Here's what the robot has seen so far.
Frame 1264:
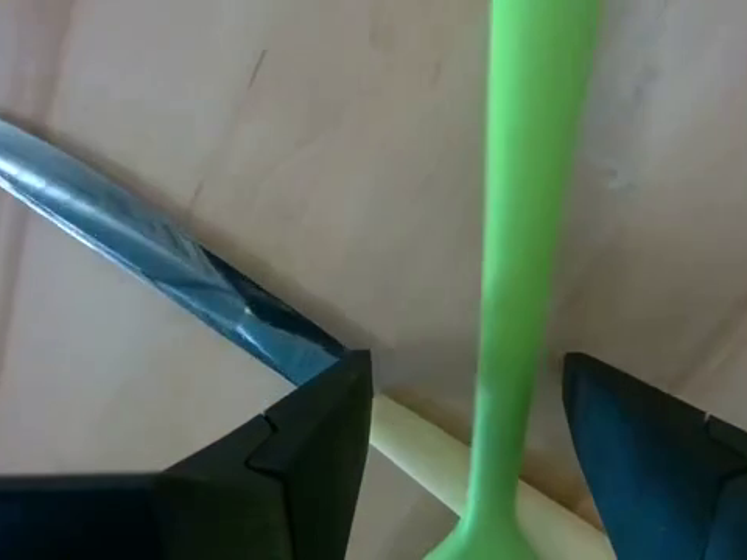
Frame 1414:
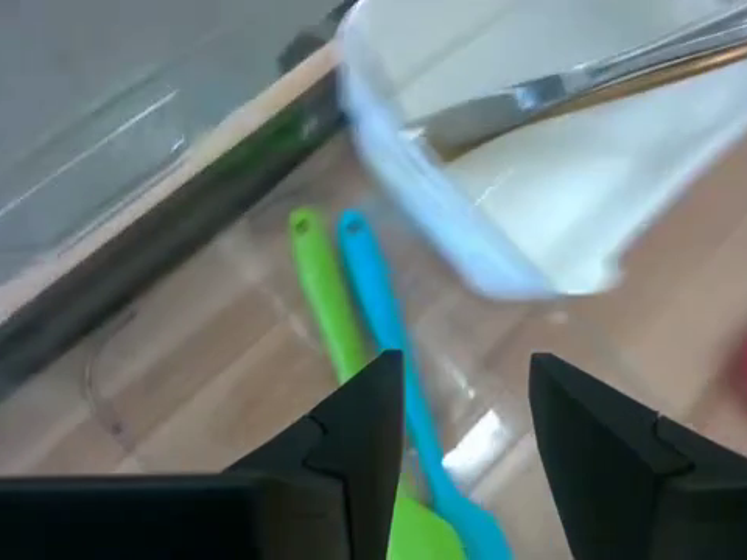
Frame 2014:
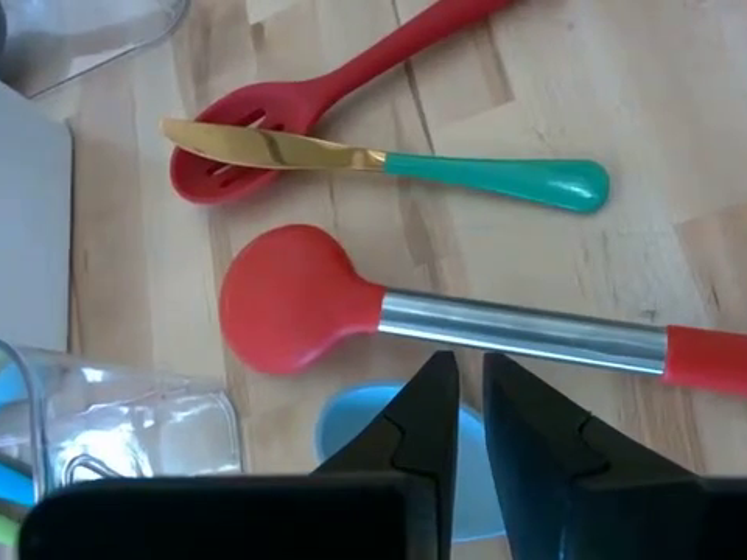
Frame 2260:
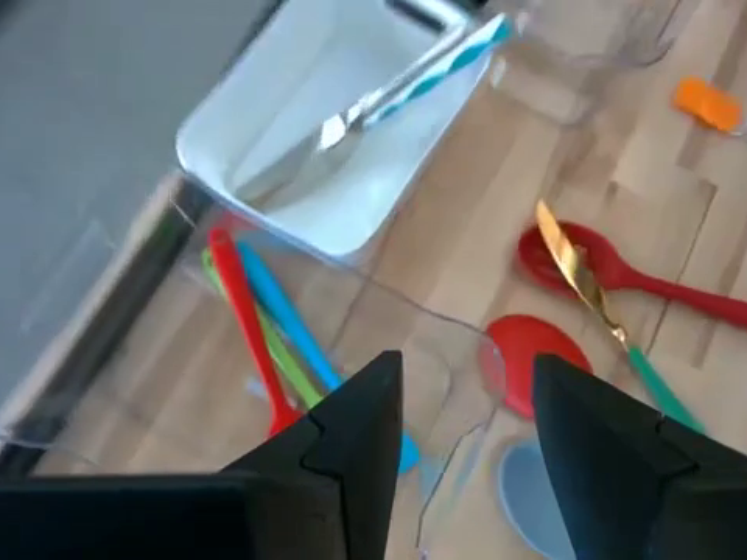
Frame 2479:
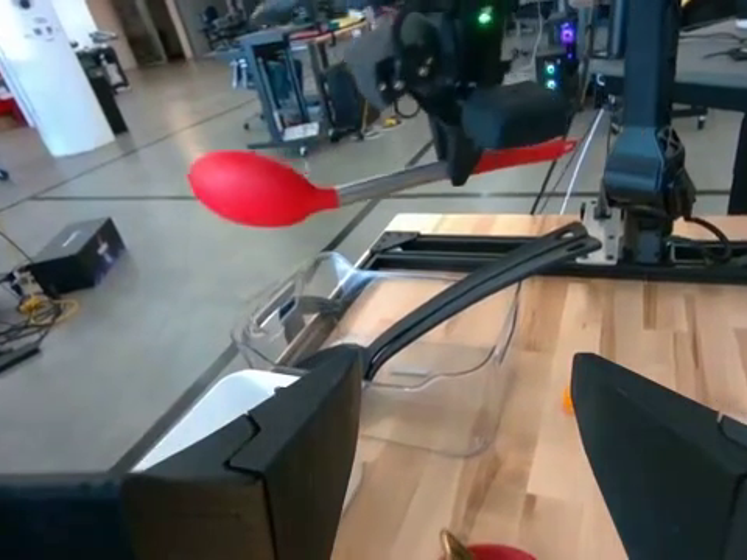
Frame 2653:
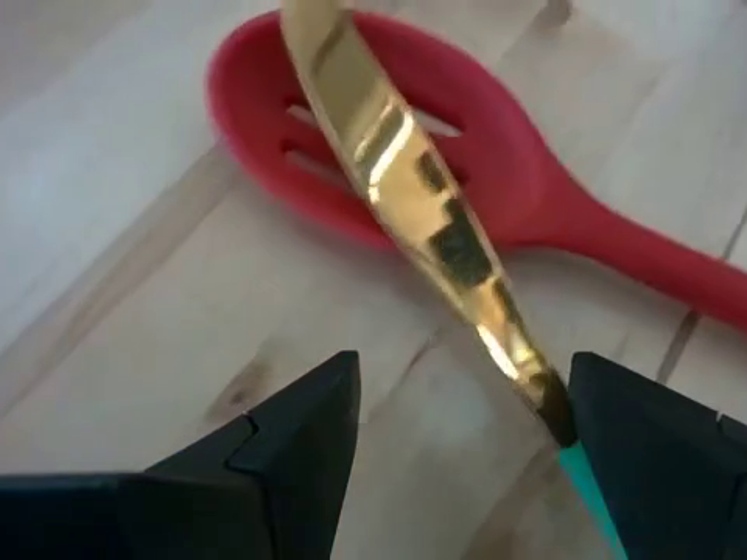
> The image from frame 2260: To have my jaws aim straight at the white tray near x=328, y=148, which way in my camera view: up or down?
Up.
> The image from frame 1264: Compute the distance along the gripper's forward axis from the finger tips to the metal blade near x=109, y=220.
About 0.6 centimetres.
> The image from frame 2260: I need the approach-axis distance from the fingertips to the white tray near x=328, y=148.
About 29.9 centimetres.
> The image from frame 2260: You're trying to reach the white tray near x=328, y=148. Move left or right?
Left.
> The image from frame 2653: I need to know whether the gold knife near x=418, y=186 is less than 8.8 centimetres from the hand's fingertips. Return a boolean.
True
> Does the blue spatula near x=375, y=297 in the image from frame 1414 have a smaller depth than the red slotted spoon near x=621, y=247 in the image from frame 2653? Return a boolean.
False
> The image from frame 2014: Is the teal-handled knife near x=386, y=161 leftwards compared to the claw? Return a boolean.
True
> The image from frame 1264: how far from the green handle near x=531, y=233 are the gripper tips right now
About 3.3 centimetres.
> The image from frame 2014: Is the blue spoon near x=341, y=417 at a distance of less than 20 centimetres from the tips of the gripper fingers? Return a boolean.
True
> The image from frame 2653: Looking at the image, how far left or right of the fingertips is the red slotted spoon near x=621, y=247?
3.8 centimetres right.
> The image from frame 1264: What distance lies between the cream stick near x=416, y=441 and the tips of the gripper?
About 2.1 centimetres.
